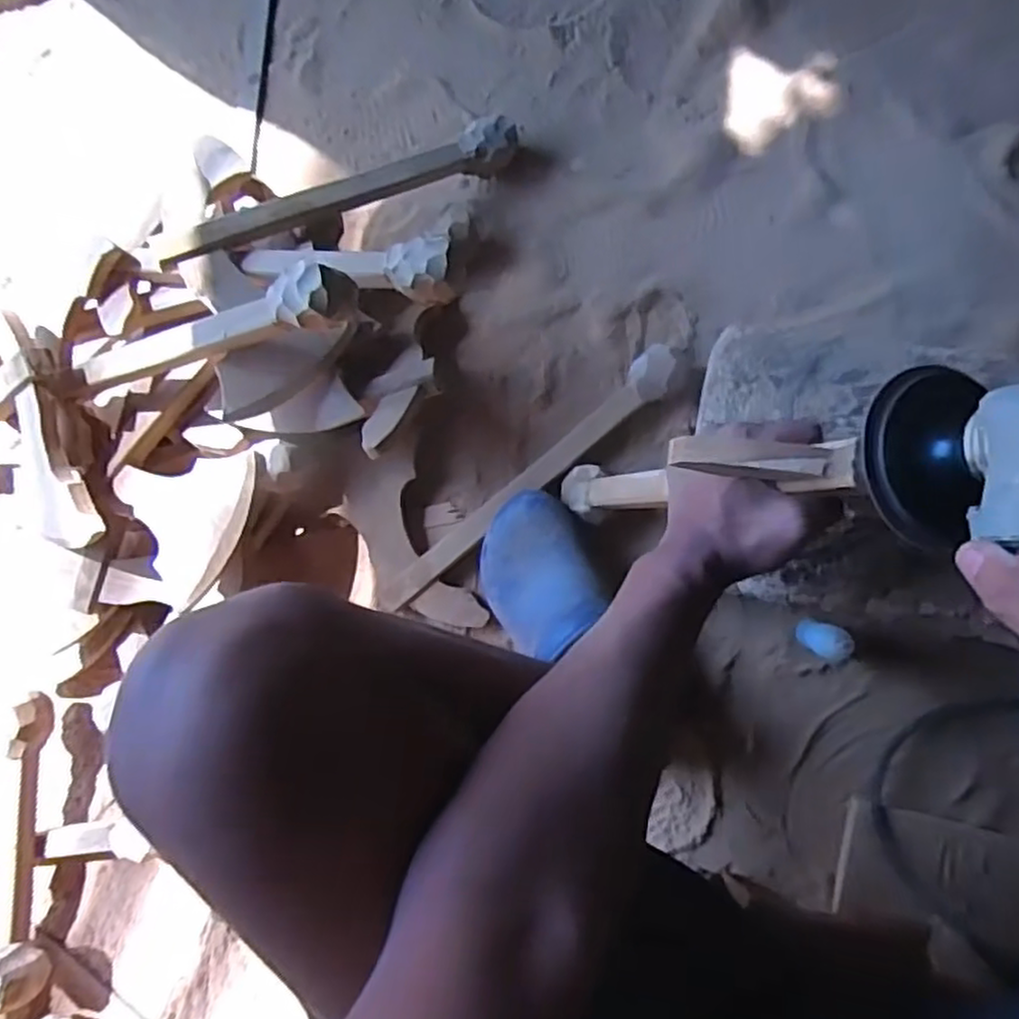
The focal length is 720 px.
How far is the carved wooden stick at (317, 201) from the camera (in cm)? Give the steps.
Endpoints: (161, 266), (519, 134)
Physical span ~ 37.4 cm
Span in pixels = sqrt((519 - 161)**2 + (266 - 134)**2) = 382 px
Distance from the camera = focal length * physical span / span in pixels = 720 * 37.4 / 382 = 70.5 cm
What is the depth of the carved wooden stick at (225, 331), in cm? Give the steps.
Endpoints: (83, 365), (356, 286)
Physical span ~ 25.3 cm
Span in pixels = sqrt((356 - 83)**2 + (365 - 286)**2) = 284 px
Distance from the camera = focal length * physical span / span in pixels = 720 * 25.3 / 284 = 64.1 cm
